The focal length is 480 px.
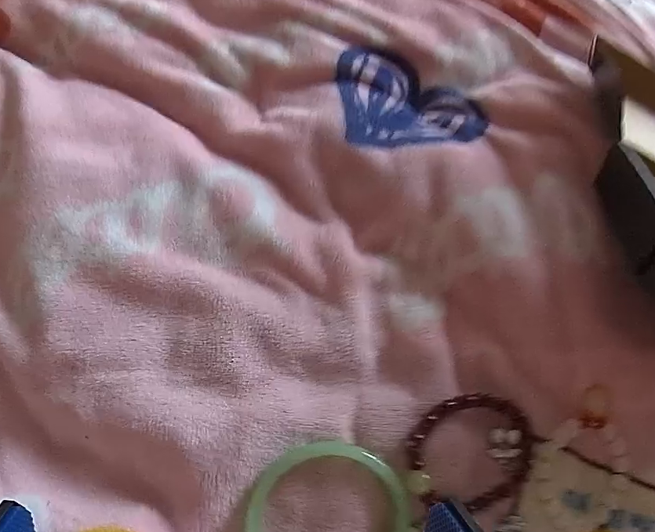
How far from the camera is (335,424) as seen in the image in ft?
0.592

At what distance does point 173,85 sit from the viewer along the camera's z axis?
26.7 centimetres

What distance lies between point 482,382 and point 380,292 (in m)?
0.059

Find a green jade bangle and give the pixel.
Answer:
(326, 517)

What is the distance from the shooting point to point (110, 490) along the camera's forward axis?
6.05 inches

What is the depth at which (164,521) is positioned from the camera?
5.97 inches

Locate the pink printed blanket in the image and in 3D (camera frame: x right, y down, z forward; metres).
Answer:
[150,278], at (-0.076, 0.004, 0.198)

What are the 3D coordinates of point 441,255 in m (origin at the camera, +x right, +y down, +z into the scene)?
(0.051, -0.006, 0.214)

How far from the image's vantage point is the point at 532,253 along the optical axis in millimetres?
214

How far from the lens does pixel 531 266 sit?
210 millimetres

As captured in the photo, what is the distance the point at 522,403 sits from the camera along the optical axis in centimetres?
19.0

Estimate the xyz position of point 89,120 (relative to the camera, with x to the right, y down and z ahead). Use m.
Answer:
(-0.134, -0.093, 0.254)

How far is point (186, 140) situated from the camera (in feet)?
0.806

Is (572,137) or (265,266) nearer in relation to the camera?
(265,266)

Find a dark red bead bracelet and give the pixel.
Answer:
(467, 458)

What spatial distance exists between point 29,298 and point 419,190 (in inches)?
7.31

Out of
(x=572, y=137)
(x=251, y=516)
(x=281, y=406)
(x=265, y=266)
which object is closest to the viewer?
(x=251, y=516)

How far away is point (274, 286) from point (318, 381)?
4.5 cm

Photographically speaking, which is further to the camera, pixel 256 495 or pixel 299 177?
pixel 299 177

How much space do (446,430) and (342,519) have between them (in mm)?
56
